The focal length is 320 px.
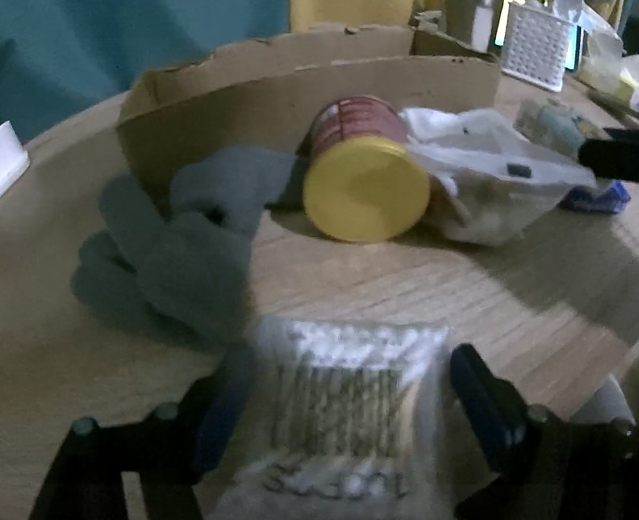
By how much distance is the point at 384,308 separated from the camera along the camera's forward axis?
0.14 m

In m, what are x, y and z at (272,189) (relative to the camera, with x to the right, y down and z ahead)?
(-0.026, -0.039, 0.172)

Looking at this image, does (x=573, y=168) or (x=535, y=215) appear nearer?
(x=573, y=168)

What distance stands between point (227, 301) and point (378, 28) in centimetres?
27.5

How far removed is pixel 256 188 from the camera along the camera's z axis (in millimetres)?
159

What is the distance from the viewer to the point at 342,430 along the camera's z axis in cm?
10.0

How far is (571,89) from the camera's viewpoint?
0.33 m

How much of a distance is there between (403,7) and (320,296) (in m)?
0.62

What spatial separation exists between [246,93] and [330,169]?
6.6 centimetres

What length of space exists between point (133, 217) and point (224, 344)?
77 mm

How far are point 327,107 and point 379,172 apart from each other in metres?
0.07

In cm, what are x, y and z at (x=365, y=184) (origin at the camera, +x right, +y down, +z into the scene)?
(1.9, -3.2, 13.3)

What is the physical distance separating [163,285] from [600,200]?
0.870 feet

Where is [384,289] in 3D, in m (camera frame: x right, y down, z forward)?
(0.029, 0.014, 0.143)

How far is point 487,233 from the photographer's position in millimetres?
130

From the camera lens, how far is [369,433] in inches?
3.90

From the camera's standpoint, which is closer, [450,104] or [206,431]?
[206,431]

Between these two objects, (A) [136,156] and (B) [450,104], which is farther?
(B) [450,104]

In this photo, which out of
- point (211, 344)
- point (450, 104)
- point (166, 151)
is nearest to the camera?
point (211, 344)

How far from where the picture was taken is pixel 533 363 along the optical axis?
0.11 m

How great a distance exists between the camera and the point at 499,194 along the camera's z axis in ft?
0.35

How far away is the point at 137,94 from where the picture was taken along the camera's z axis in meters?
0.18

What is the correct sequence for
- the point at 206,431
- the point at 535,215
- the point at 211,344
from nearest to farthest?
the point at 206,431, the point at 535,215, the point at 211,344
